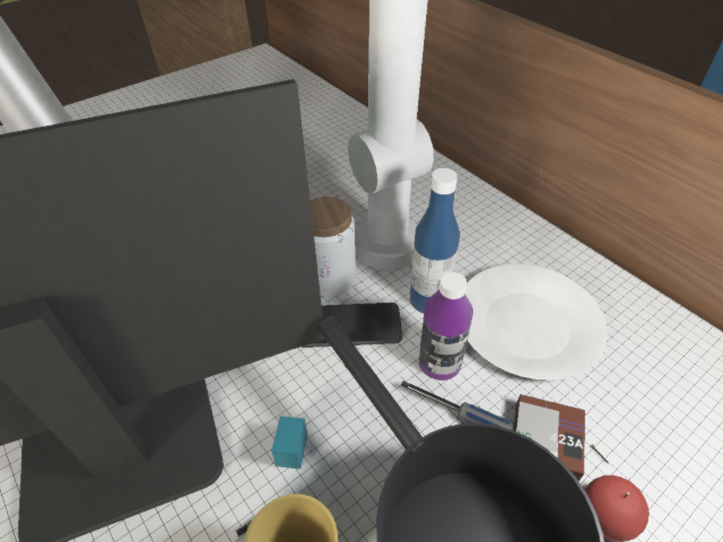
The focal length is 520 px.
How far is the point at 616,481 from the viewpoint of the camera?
0.545 metres

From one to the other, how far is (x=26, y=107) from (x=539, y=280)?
740mm

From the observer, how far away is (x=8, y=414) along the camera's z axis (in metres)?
0.519

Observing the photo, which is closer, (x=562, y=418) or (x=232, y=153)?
(x=232, y=153)

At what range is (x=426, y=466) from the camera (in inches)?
22.56

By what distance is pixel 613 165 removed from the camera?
30.83 inches

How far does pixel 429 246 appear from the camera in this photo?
2.220 feet

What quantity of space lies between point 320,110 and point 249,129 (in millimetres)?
821

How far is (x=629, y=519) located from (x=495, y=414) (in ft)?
0.580

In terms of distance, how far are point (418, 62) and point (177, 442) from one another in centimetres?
53.9

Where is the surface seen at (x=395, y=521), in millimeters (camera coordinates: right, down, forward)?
(38, 275, 572)

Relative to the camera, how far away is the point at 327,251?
72.5 centimetres

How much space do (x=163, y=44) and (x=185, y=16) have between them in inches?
12.99

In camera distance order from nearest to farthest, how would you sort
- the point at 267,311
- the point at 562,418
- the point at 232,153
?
the point at 232,153
the point at 267,311
the point at 562,418

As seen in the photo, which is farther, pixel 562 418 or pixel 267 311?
pixel 562 418

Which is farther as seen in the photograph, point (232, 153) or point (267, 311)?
point (267, 311)

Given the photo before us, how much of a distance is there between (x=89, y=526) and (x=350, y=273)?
444 millimetres

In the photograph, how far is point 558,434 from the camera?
612 millimetres

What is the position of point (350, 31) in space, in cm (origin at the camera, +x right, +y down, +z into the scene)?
(-2.3, -52.6, 114.4)

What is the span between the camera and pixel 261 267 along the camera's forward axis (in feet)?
1.676

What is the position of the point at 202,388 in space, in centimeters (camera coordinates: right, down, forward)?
(-20.7, 15.4, 68.3)

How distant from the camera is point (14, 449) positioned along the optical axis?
641 mm

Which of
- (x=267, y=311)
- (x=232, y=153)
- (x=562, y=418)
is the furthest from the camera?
(x=562, y=418)
